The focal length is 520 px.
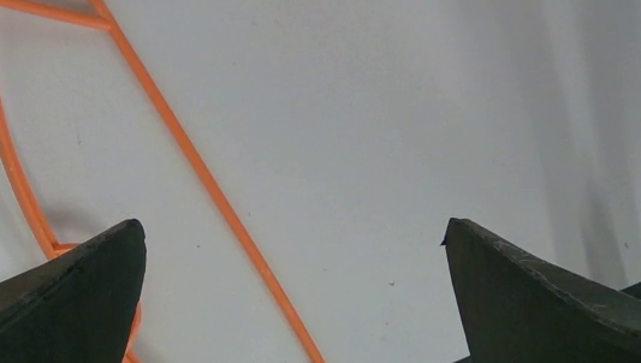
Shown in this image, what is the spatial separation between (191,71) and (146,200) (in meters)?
0.084

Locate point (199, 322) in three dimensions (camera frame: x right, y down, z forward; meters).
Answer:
(-0.071, 0.082, 0.298)

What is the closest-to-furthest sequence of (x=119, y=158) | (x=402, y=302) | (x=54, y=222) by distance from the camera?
(x=54, y=222), (x=119, y=158), (x=402, y=302)

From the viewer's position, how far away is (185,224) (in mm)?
300

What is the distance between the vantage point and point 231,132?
0.321 meters

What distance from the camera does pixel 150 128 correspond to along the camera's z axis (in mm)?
296

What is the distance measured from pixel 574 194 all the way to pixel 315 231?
0.283 metres

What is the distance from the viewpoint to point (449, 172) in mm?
413

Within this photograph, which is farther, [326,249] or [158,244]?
[326,249]

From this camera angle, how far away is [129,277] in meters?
0.134

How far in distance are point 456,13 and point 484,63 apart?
0.049 metres

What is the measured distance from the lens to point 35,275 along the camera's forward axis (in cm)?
9.9

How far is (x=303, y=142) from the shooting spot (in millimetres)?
347

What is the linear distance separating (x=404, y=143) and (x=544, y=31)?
21.7cm

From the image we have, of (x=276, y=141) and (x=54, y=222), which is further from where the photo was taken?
(x=276, y=141)

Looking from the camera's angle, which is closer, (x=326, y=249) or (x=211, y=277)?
(x=211, y=277)

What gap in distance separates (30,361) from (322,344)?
26.8 cm

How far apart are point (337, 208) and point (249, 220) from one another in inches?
2.57

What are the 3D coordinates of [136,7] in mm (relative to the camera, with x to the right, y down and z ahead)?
(-109, -103, 299)

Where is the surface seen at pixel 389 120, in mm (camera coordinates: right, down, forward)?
(51, -45, 387)

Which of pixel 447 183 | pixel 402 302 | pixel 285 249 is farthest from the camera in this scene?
pixel 447 183

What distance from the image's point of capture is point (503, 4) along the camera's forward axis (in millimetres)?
472

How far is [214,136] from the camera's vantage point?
0.315 meters
